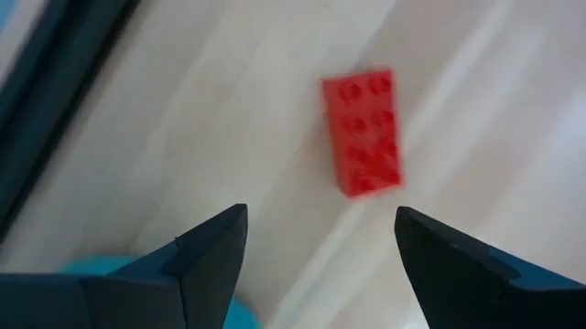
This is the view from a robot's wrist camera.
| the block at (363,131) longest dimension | 6.2 cm. |
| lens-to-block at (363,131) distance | 15.2 cm. |
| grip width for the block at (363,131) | 3.5 cm. |
